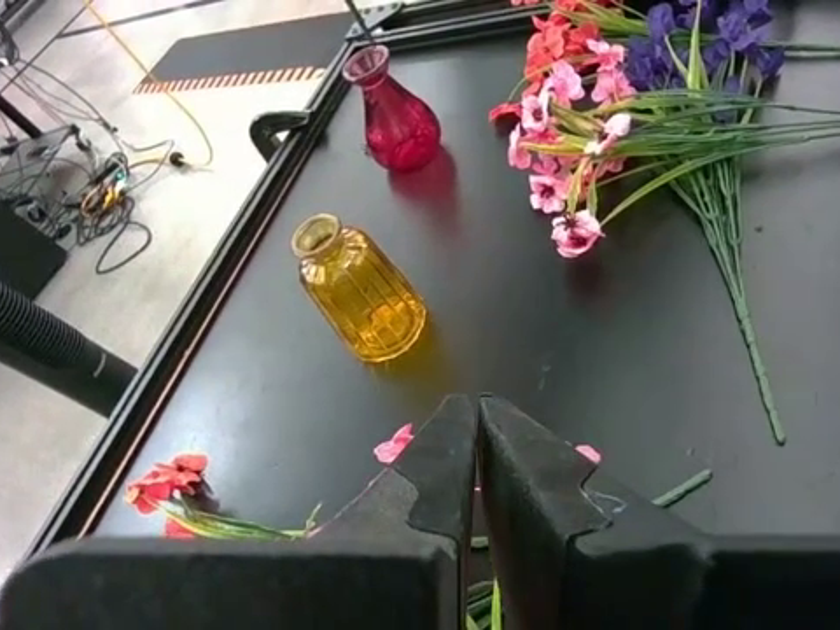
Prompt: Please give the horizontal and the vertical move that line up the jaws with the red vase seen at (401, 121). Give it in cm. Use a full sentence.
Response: To center the red vase seen at (401, 121) on the tool axis, the gripper moves 3.1 centimeters left and 5.0 centimeters up.

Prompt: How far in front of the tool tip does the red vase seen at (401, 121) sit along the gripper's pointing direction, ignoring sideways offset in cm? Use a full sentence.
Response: Along the gripper's pointing direction, the red vase seen at (401, 121) lies ahead of the fingertips by 42.2 centimeters.

